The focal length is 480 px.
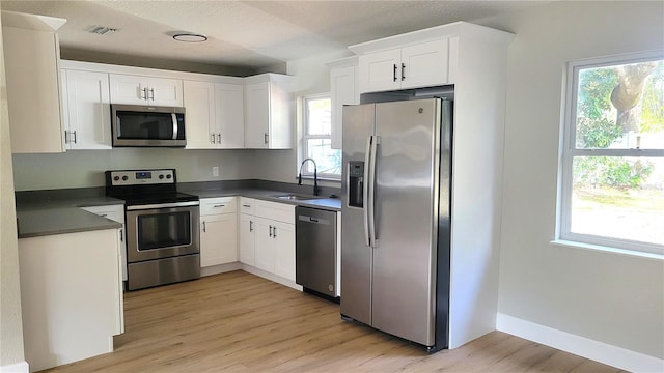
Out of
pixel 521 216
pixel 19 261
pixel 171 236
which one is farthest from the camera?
pixel 171 236

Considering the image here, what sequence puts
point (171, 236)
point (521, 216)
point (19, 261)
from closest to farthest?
point (19, 261) < point (521, 216) < point (171, 236)

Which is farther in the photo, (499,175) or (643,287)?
(499,175)

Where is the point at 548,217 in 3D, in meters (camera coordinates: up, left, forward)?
(-0.21, -1.48, 3.29)

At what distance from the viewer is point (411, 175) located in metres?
3.19

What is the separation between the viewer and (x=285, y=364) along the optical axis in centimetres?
304

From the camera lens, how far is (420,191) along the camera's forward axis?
3.15m

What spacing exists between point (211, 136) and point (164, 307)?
2014 mm

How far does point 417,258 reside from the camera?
3203 millimetres

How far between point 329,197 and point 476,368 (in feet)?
7.39

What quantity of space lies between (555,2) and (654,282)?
73.1 inches

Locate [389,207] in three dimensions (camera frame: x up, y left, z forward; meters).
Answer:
(-0.15, -0.40, 3.33)

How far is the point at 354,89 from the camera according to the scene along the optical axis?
415cm

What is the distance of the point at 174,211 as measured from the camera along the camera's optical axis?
477 centimetres

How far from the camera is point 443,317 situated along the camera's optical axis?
324 cm

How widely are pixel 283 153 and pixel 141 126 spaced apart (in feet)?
5.07

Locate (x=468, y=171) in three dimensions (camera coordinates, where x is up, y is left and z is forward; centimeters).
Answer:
(10, -93, 326)

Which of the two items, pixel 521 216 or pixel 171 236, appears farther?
pixel 171 236

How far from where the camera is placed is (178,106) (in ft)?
16.6

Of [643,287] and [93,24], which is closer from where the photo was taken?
[643,287]

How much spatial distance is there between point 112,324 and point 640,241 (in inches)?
134

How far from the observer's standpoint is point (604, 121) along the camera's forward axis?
10.1 feet

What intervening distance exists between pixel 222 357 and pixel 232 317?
738mm
